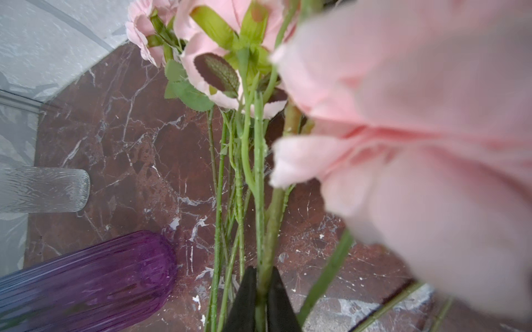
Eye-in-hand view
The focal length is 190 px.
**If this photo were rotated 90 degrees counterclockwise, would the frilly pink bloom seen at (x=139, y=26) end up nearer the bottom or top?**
Bottom.

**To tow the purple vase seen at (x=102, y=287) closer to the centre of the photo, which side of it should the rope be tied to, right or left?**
Right.

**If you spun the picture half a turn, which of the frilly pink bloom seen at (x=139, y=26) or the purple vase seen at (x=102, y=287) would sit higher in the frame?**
The purple vase.

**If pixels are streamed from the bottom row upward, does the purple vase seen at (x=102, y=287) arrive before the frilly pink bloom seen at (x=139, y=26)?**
Yes.

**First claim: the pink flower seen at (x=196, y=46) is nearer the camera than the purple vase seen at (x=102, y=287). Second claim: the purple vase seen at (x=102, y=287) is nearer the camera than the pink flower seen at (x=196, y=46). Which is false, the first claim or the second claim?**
The second claim.

